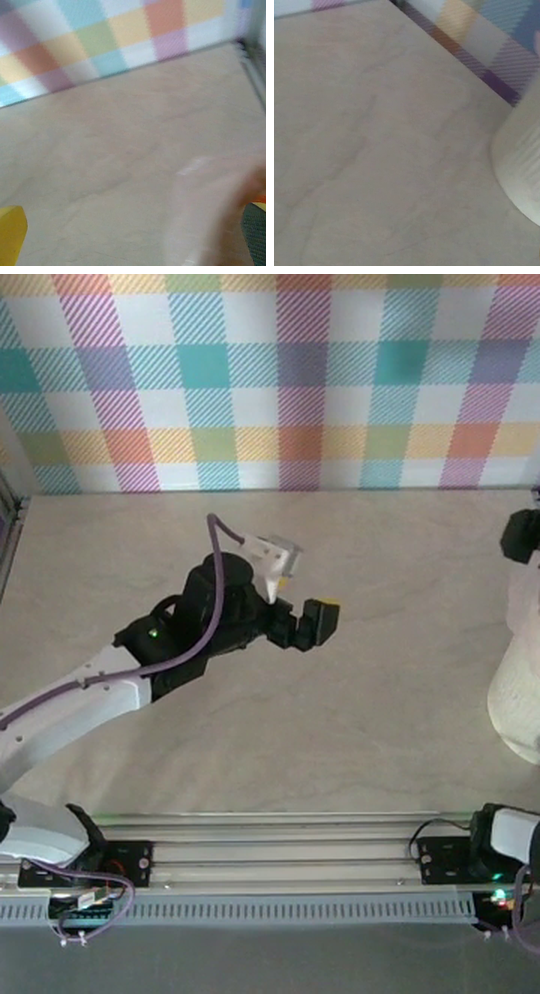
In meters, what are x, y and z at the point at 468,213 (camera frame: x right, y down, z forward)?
(0.085, 0.112, 0.443)

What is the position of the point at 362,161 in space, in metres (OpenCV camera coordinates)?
(-0.064, 0.041, 0.438)

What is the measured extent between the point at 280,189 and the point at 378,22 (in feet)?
1.439

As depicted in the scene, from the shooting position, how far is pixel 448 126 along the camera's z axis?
1.767 ft

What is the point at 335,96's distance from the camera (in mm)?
497

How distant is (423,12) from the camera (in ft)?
2.548

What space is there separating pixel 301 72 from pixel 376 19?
251mm

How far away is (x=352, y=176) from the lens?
419 mm

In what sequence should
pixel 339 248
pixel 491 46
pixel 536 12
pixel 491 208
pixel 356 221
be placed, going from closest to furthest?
pixel 339 248 < pixel 356 221 < pixel 491 208 < pixel 536 12 < pixel 491 46

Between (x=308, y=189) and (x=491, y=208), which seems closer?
(x=308, y=189)

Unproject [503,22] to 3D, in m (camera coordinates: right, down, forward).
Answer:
(0.198, -0.229, 0.652)

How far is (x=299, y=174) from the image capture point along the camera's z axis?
39.4 cm

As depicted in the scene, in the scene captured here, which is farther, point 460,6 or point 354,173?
point 460,6

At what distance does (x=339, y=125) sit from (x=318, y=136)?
0.129 ft

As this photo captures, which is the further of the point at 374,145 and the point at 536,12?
the point at 536,12

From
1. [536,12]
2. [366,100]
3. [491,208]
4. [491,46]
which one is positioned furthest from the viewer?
[491,46]

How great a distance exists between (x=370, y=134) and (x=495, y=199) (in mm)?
209

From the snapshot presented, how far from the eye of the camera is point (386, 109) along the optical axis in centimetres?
51.8

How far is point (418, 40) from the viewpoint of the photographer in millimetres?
674

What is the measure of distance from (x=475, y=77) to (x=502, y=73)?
81 mm

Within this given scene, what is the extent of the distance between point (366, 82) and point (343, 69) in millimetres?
49

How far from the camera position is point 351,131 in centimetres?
46.6

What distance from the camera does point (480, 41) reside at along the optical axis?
704 mm
